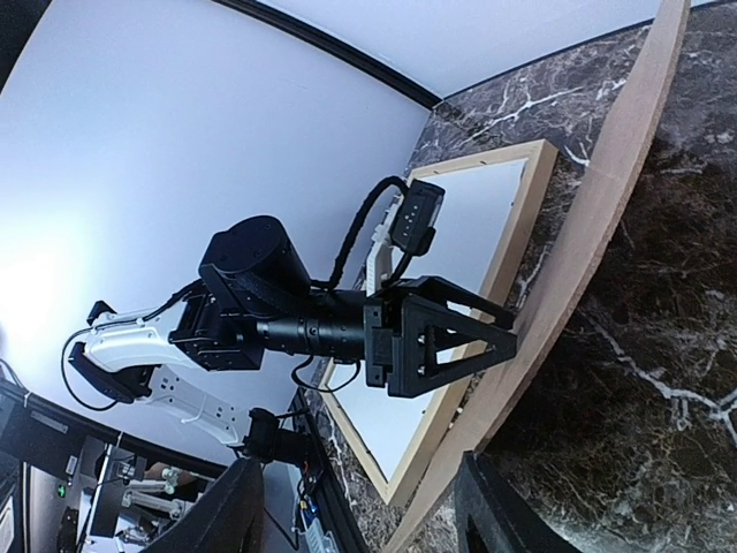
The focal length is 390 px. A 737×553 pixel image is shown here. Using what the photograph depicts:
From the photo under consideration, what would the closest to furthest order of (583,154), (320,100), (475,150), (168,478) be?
(583,154), (475,150), (320,100), (168,478)

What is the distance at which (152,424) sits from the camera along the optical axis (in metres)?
0.76

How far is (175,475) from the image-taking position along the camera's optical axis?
3.943 ft

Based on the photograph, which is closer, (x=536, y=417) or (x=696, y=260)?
(x=696, y=260)

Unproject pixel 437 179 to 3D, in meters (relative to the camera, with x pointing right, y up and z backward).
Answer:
(0.127, 0.158, -0.617)

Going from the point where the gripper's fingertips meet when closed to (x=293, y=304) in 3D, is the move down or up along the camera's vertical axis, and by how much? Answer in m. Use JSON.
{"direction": "up", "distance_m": 0.032}

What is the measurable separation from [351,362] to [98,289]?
670 mm

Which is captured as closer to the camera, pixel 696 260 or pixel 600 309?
pixel 696 260

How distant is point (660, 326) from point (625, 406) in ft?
0.20

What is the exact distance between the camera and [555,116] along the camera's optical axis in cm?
41.6

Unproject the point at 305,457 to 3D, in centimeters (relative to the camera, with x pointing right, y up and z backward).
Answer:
(-9.5, -32.6, -65.6)

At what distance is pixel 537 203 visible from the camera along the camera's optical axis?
0.39 metres

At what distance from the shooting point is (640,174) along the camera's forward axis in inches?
10.98

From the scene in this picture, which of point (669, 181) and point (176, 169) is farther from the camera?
point (176, 169)

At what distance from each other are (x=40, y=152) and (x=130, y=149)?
8.53 inches

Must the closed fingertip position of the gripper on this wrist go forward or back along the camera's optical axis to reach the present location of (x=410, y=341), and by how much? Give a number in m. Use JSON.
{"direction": "forward", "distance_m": 0.150}

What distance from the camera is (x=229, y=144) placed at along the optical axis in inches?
29.52

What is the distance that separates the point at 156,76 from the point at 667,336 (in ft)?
2.99

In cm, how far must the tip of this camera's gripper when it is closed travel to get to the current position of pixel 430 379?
16.1

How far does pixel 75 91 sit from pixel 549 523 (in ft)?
3.34

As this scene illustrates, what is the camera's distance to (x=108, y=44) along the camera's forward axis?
2.054 ft

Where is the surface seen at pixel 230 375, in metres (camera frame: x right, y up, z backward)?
(-0.281, -0.216, -0.822)

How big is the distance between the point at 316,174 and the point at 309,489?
2.020ft

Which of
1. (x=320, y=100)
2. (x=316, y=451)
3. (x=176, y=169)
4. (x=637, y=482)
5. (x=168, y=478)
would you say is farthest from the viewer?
(x=168, y=478)

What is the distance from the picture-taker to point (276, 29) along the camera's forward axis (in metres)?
0.74

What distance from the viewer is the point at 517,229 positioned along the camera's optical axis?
39.3cm

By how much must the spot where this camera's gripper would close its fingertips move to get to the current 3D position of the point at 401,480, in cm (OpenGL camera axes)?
(4.7, -17.3, -30.0)
